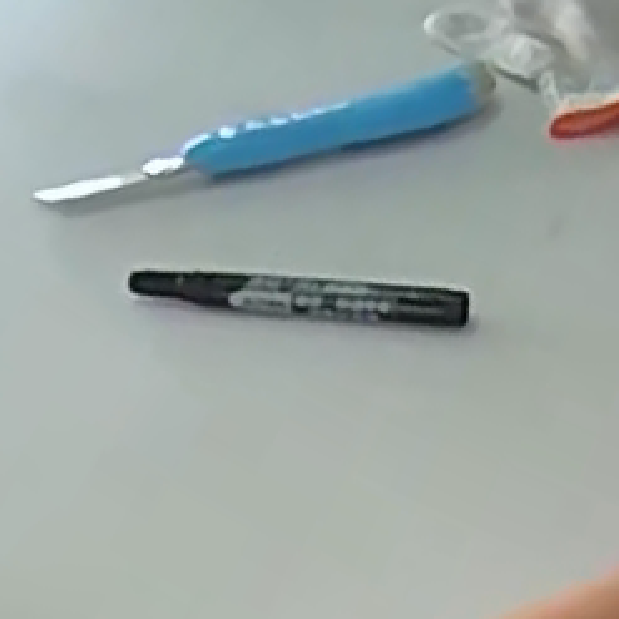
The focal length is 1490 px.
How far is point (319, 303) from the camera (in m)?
0.561
